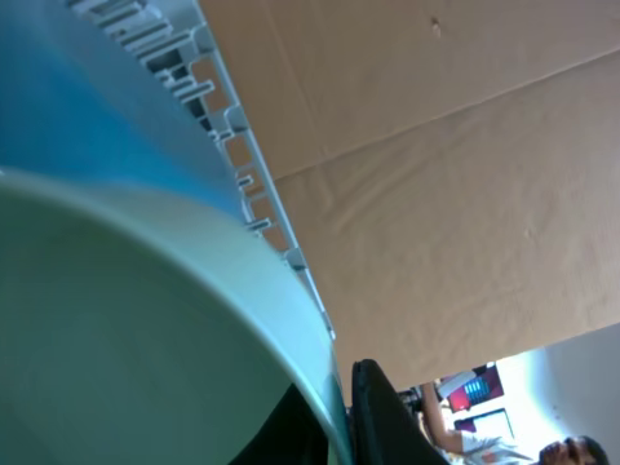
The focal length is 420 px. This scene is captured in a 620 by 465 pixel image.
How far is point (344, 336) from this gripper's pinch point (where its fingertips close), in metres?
0.607

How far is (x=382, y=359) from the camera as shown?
692 millimetres

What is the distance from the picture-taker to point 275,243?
1.820 ft

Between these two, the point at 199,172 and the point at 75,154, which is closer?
the point at 75,154

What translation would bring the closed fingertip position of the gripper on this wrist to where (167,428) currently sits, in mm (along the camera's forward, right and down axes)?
(33, -49, 25)

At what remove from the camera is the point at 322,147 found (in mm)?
595

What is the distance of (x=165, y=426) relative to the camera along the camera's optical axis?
12.8 centimetres

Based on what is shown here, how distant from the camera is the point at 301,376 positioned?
6.8 cm

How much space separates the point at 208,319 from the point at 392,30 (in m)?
0.532

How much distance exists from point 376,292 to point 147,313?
56.3 centimetres

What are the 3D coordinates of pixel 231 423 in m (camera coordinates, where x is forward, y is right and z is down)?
(0.123, -0.023, 0.055)

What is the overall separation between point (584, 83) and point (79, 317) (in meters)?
0.645

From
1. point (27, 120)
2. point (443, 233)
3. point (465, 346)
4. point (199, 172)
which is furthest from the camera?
point (465, 346)

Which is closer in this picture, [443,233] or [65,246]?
[65,246]

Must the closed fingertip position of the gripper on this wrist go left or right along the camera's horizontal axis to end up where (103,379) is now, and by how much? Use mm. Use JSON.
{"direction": "left", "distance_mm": 66}

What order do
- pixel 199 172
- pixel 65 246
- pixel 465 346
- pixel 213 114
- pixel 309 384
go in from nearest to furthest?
pixel 309 384
pixel 65 246
pixel 199 172
pixel 213 114
pixel 465 346

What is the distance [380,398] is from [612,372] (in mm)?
4380

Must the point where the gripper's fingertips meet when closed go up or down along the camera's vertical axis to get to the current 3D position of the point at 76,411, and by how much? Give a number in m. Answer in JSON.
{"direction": "down", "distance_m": 0.020}

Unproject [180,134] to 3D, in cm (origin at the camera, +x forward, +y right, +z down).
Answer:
(25.8, -7.7, -5.9)

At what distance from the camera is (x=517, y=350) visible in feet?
2.187

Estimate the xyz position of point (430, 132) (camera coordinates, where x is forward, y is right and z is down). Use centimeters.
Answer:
(57.5, 16.9, -14.0)

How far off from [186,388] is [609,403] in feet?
14.845

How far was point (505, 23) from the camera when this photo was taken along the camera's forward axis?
1.727ft

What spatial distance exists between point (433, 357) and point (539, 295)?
19.6cm

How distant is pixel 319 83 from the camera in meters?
0.569

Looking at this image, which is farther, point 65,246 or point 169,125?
point 169,125

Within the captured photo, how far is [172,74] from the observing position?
50.0cm
